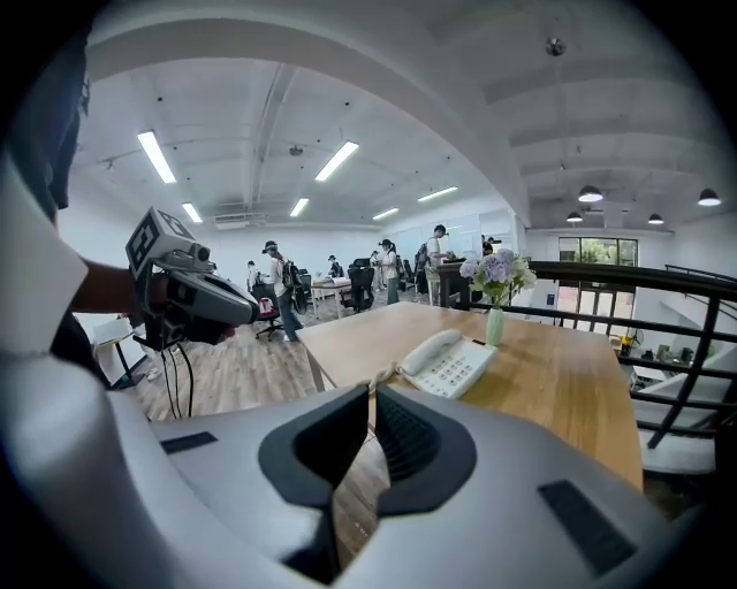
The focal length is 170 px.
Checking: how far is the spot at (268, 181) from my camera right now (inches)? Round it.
It's 135 in away.

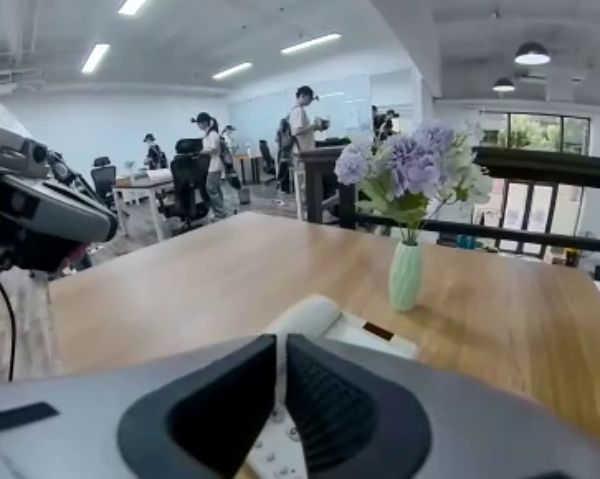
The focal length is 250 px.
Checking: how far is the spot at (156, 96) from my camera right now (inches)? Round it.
It's 182 in away.

